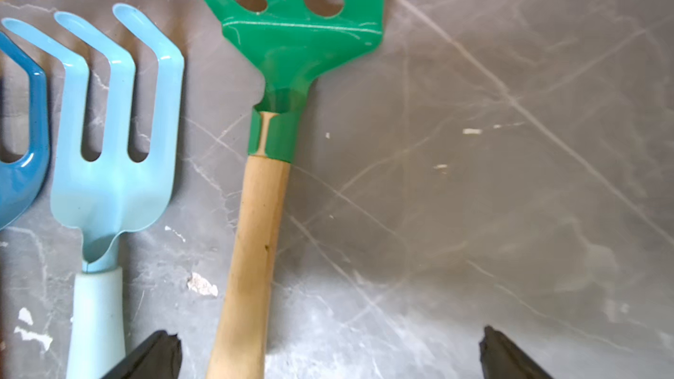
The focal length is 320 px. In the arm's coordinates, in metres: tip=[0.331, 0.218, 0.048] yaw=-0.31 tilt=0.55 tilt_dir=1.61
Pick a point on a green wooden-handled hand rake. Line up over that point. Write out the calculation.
Green wooden-handled hand rake: at (261, 224)
Where the gripper would land: (340, 293)
Error right in the picture ≈ -0.028 m
Error up in the picture ≈ 0.031 m
Picture right, in the arm's axes = (cos(yaw), sin(yaw)) = (cos(-0.31), sin(-0.31)) = (0.952, -0.305)
Picture up, in the arm's axes = (-sin(yaw), cos(yaw)) = (0.305, 0.952)
Move = error right × picture right + error up × picture up = -0.028 × (0.952, -0.305) + 0.031 × (0.305, 0.952) = (-0.017, 0.038) m
Target = tip + move = (0.331, 0.218) + (-0.017, 0.038) = (0.314, 0.256) m
Distance to move = √((-0.017)² + 0.038²) = 0.042 m
Already lined up (within 0.02 m)? 0.042 ≥ 0.02, so no
